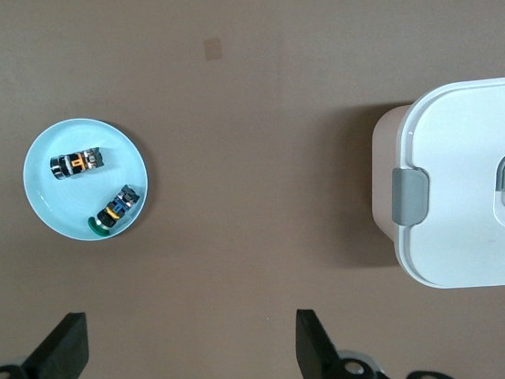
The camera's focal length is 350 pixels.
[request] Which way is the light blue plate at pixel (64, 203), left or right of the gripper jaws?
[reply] Confirmed: left.
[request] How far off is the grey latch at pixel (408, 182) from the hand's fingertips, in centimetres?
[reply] Something like 32.0 centimetres.
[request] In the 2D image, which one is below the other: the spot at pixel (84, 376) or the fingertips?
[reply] The spot at pixel (84, 376) appears below the fingertips in the 2D image.
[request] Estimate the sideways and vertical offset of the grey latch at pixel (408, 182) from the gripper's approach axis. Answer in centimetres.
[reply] It's 22.1 centimetres to the right and 4.4 centimetres up.
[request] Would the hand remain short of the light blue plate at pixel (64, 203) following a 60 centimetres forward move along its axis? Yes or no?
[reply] no
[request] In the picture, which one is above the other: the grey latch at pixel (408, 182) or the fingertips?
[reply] In the picture, the grey latch at pixel (408, 182) is above the fingertips.
